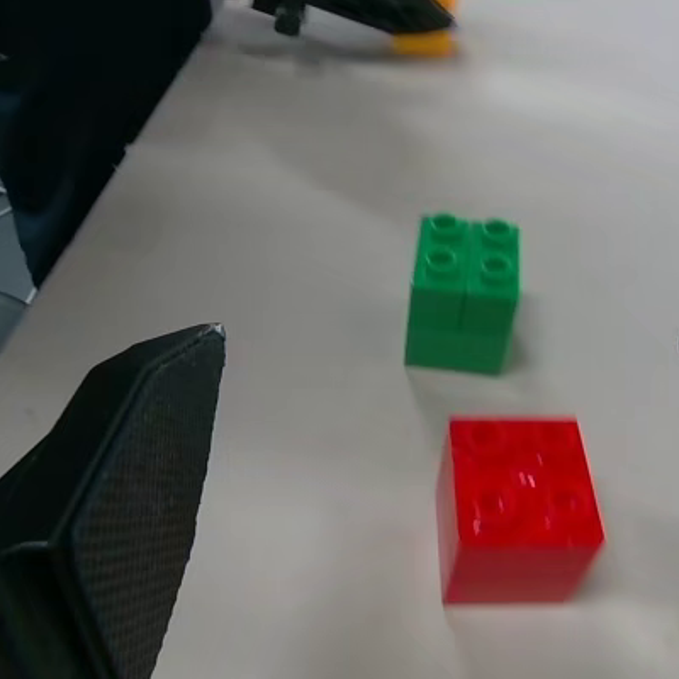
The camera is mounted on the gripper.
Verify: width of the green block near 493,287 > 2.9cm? nope
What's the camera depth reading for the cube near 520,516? It's about 14cm away.
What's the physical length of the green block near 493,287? I make the green block near 493,287 about 3cm.
